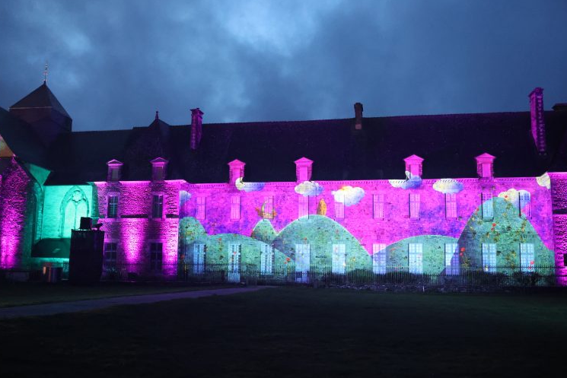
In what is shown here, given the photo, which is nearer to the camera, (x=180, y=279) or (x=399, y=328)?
(x=399, y=328)

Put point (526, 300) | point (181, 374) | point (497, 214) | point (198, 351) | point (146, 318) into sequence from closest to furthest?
point (181, 374) → point (198, 351) → point (146, 318) → point (526, 300) → point (497, 214)

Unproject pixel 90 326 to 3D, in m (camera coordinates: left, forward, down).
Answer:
(3.90, 9.83, 2.79)

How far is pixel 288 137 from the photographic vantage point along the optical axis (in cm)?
3956

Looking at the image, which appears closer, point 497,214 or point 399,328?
point 399,328

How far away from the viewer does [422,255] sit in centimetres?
3372

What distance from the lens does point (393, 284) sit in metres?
30.2

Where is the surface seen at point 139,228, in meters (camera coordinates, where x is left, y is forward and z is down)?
(10.76, 36.58, 2.97)

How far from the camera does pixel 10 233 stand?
35.2 meters

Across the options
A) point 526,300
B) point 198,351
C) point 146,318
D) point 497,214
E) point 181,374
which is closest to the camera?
point 181,374

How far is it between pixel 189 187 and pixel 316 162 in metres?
9.79

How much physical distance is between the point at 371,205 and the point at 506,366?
88.4ft

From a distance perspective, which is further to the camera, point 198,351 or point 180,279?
point 180,279

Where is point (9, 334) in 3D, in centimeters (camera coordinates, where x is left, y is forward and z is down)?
(477, 844, 253)

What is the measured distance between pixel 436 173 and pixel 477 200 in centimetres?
332

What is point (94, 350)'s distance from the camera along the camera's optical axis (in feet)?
26.8

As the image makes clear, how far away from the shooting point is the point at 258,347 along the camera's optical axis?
920 centimetres

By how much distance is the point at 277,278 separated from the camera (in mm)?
32796

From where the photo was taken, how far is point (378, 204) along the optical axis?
34.7 metres

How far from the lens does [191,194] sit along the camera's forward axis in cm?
3706

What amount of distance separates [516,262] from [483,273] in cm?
246

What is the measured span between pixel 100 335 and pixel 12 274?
2864cm

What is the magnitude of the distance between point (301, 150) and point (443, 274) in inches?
544
